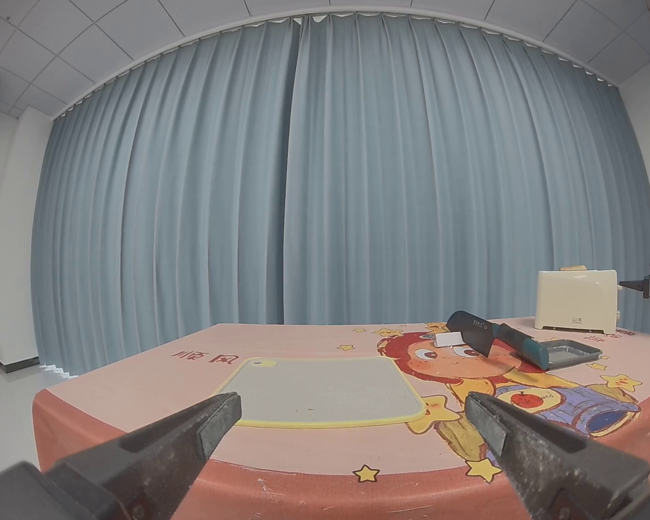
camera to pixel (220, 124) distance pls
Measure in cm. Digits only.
134.6
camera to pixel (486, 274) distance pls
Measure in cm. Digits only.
116.2
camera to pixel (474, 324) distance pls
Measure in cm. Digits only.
41.9
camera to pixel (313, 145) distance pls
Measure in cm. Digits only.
129.1
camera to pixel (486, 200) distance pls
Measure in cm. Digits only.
119.3
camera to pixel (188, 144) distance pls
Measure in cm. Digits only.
135.8
